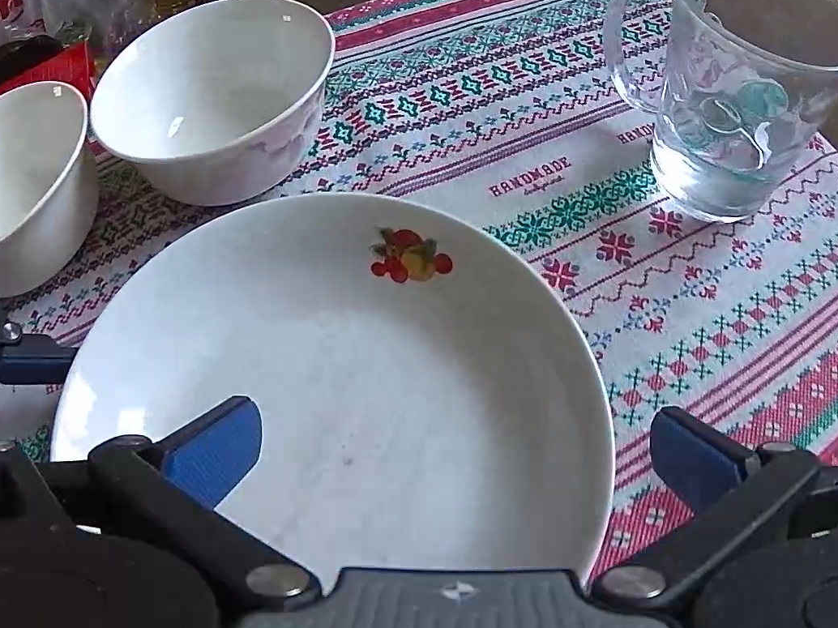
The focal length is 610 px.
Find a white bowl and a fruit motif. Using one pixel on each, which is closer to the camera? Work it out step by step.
White bowl: pixel (215, 100), depth ≈ 27.7 cm
Fruit motif: pixel (408, 257), depth ≈ 22.1 cm
Depths: 22.1 < 27.7
Closer: fruit motif
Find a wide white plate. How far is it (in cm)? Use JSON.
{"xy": [435, 421], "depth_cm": 20.6}
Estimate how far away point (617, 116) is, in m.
0.289
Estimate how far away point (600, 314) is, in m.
0.229
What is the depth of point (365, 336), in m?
0.223
